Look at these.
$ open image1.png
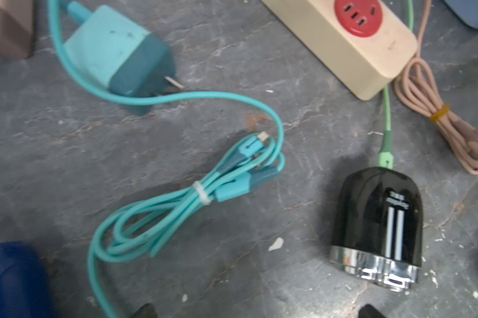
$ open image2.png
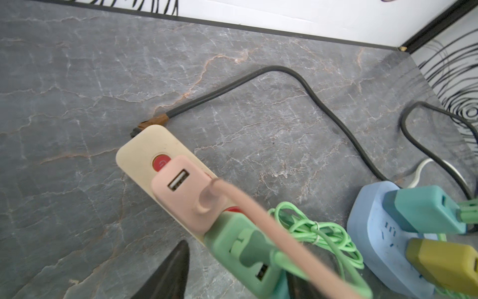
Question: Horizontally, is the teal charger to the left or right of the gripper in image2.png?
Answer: Right.

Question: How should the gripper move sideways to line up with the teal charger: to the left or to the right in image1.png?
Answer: Left.

